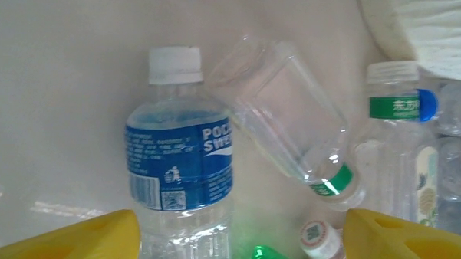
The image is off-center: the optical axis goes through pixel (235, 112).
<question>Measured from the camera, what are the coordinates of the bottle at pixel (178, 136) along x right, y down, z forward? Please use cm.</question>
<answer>[-3.0, 1.2, 15.6]</answer>
